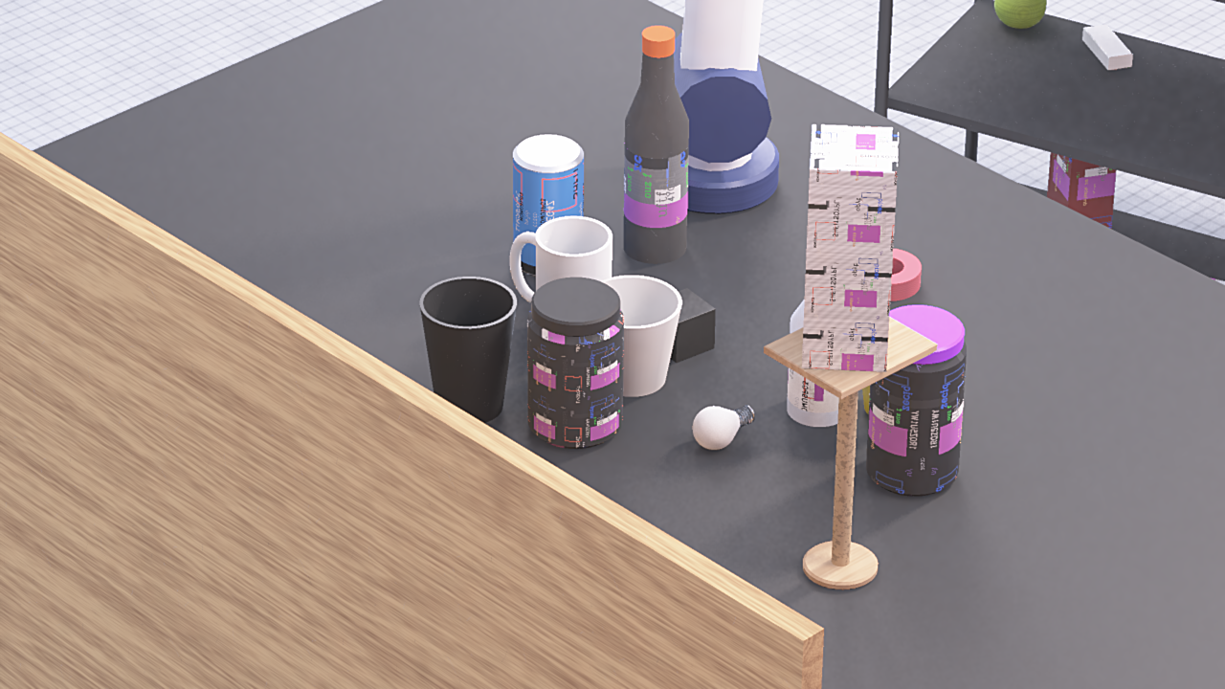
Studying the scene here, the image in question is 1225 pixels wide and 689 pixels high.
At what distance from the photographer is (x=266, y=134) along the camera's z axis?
4.092 m

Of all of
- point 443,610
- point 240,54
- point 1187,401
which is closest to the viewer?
point 443,610

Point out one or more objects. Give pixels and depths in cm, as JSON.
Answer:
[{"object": "box", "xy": [850, 248], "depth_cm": 326.6}, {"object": "cup", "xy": [469, 342], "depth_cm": 360.2}]

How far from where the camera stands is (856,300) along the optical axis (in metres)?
3.292

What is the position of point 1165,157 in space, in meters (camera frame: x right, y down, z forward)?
(0.668, -0.226, 4.975)

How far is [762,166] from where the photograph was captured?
3978 mm

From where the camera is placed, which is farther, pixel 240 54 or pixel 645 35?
pixel 240 54

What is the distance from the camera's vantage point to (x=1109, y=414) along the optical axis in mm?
3686

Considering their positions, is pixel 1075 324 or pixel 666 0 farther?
pixel 666 0

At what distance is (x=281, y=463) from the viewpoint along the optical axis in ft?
10.299

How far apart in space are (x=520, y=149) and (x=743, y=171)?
0.255 metres

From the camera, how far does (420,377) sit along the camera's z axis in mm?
3727

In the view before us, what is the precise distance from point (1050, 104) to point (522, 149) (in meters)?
1.403

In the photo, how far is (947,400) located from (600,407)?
1.015 feet

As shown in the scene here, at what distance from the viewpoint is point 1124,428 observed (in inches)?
144.40

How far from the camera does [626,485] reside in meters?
3.586

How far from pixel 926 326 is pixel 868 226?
0.288m

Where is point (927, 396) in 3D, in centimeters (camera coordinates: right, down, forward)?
(26.9, 4.4, 351.3)
